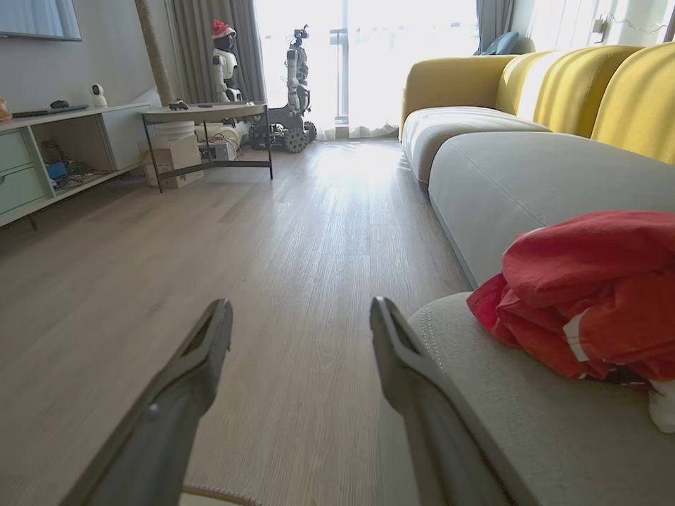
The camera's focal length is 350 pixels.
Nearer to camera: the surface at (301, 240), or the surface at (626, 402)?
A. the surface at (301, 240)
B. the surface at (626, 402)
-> B.
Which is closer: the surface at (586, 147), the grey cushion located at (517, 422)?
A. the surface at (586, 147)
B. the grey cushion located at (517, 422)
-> B.
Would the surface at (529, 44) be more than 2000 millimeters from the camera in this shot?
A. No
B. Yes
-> B.
